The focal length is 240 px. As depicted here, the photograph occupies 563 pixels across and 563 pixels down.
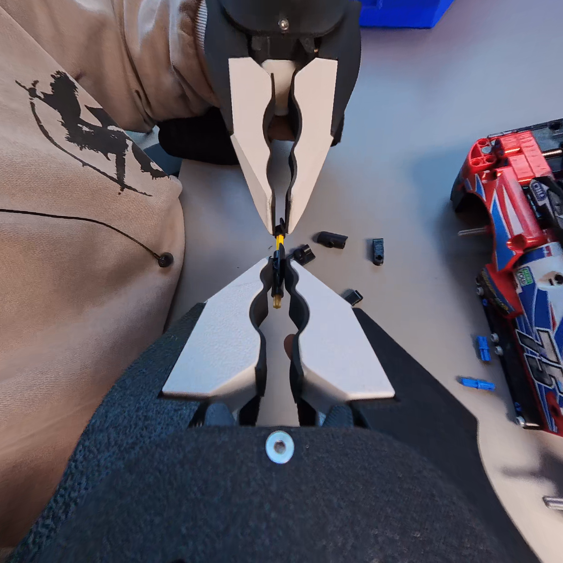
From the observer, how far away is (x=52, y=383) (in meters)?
0.158

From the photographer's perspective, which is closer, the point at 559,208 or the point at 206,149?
the point at 559,208

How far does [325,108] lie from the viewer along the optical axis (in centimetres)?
14.2

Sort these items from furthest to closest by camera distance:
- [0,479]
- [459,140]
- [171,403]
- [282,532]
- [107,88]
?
[107,88] → [459,140] → [0,479] → [171,403] → [282,532]

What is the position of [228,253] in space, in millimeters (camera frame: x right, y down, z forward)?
(-55, -29, 247)

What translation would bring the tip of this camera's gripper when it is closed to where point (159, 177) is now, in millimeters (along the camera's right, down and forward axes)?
(-130, -96, 98)

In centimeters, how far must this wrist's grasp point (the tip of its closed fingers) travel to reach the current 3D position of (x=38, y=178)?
18.5

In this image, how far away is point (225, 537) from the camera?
3.8 cm

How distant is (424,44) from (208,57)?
27.2 cm

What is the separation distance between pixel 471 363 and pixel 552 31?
0.320m

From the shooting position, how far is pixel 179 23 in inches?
8.33

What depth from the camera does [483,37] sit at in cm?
24.2

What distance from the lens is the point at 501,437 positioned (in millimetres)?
140

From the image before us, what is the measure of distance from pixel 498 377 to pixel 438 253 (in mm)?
92

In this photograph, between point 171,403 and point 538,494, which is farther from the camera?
point 538,494

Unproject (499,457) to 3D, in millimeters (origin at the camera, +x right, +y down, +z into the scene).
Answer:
(127, 103, 138)

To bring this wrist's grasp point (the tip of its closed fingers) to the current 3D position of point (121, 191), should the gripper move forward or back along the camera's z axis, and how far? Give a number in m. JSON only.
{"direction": "forward", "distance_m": 0.063}

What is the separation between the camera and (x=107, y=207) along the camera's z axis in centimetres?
20.4

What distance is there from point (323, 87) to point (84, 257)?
0.684 feet

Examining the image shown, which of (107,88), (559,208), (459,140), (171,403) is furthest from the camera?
(107,88)

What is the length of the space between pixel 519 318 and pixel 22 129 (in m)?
0.359

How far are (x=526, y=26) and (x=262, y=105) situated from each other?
0.302 meters

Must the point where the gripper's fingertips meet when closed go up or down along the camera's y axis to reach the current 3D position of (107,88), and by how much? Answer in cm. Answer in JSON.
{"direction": "up", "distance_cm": 21.0}

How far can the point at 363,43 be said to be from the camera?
293mm

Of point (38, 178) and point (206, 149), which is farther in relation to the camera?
point (206, 149)

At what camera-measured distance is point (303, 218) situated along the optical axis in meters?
0.234

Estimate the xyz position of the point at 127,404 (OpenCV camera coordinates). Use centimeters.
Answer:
(-4.0, 3.2, 6.1)
